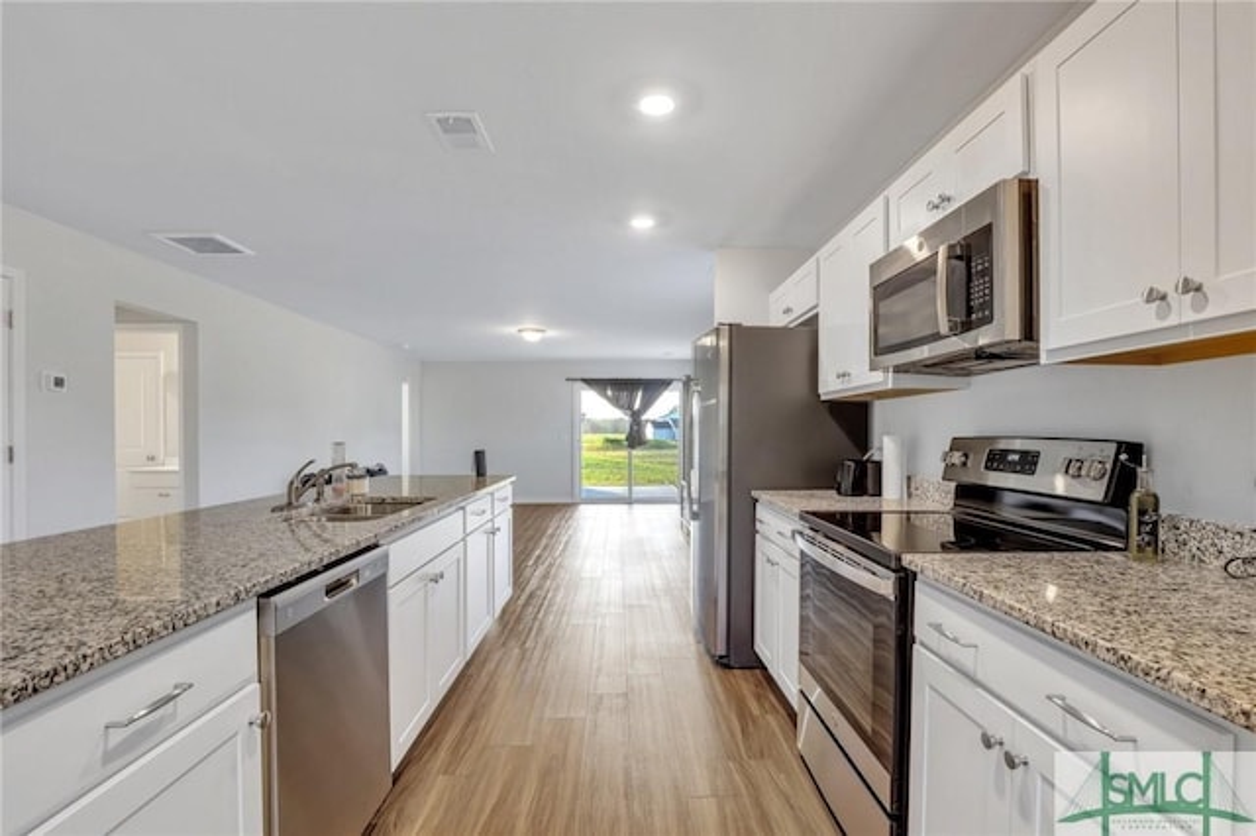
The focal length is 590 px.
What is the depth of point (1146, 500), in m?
1.408
